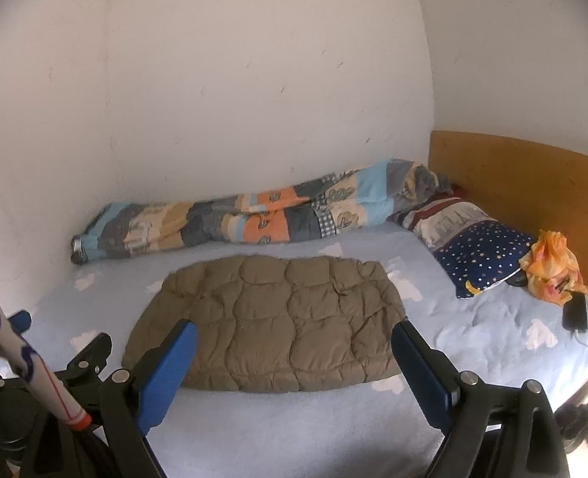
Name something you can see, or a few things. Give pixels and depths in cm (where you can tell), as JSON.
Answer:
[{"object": "black phone", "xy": [576, 317]}, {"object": "orange cloth", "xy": [557, 270]}, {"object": "starry blue pillow", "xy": [485, 253], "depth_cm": 62.4}, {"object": "wooden headboard", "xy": [531, 181]}]

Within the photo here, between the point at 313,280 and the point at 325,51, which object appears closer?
the point at 313,280

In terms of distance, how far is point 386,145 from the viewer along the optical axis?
4.525 ft

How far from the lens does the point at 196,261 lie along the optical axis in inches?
35.32

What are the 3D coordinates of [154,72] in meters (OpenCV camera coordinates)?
(-0.779, -0.944, 1.077)

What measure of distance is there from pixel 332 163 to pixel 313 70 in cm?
54.0

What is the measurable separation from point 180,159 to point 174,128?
0.187 metres

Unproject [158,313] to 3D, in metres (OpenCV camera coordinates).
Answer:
(-0.268, 0.144, 0.448)

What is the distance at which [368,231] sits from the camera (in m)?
1.022

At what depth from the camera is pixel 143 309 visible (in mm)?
634

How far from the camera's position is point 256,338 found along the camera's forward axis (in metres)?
0.370

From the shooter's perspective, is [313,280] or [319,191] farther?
[319,191]

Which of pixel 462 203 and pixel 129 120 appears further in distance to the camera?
pixel 129 120

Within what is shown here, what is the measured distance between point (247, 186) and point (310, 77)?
2.317 feet

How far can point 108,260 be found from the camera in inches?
36.76

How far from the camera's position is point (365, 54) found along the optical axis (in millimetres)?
1139

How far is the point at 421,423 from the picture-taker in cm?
28.8

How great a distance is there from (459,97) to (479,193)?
1.794 feet
